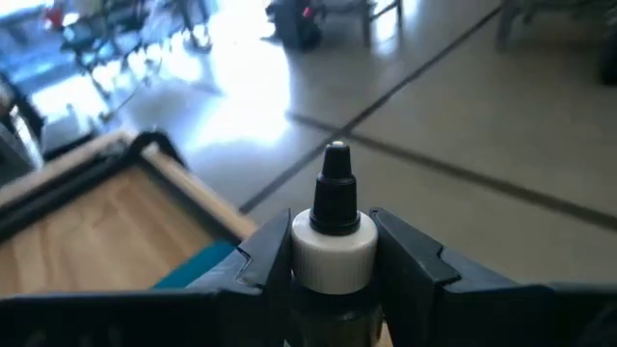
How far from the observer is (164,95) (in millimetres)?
3237

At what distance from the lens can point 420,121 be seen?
6.212ft

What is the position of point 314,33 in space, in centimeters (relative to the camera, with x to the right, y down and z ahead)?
(7.0, -153.9, 346.6)

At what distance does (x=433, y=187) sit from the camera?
1.465m

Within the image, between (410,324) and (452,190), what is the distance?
149.6 cm

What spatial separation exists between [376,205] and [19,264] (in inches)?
49.77

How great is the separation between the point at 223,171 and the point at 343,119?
85.7cm

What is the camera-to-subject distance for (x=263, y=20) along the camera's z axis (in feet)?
13.574

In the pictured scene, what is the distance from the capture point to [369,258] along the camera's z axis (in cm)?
8.7

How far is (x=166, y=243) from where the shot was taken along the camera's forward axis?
0.369m

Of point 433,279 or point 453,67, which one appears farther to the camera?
point 453,67

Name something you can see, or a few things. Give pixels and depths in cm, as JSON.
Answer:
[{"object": "bottle", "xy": [334, 231], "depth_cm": 8.8}]

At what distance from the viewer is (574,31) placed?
7.604 feet

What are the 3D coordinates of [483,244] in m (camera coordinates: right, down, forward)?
(0.665, 0.273, 1.187)

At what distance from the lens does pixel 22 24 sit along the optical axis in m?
3.428

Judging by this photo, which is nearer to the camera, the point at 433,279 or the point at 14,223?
the point at 433,279

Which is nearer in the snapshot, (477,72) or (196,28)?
(477,72)

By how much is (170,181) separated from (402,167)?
4.426 ft
